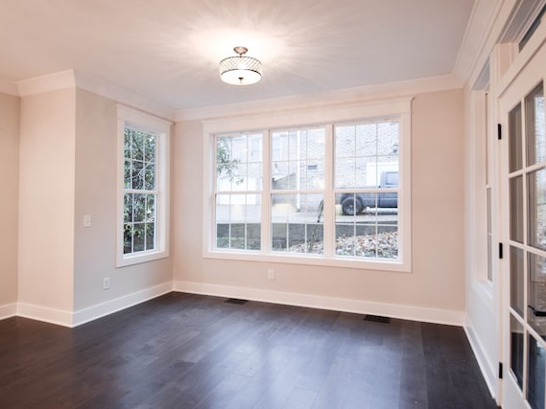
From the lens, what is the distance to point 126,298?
13.8 ft

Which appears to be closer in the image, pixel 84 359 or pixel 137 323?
pixel 84 359

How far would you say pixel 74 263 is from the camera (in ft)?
11.7

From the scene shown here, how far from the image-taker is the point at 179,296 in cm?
473

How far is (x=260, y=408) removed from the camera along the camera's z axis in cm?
214

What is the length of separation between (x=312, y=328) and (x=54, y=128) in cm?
358

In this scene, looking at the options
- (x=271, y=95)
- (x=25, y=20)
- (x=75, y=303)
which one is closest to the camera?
(x=25, y=20)

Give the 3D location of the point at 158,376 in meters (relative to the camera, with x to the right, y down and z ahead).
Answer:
(-0.86, 1.31, 2.53)

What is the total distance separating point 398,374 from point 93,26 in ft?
11.8

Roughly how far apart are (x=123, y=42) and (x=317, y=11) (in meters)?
1.67

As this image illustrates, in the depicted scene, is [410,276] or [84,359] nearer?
[84,359]

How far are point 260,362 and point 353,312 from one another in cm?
167

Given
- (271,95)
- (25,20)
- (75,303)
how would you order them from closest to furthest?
(25,20)
(75,303)
(271,95)

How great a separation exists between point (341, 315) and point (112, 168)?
3.23m

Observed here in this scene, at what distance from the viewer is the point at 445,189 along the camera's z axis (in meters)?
3.72

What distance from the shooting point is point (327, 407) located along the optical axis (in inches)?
85.0

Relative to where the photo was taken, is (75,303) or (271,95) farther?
(271,95)

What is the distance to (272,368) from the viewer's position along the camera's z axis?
2672 millimetres

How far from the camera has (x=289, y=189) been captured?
14.9 ft

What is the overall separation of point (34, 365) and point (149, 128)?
3025 millimetres

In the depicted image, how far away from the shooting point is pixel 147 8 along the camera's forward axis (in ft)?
7.78

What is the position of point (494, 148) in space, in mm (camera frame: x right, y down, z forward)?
(1544, -388, 2351)

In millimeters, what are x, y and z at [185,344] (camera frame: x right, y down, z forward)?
(-813, 1305, 3115)
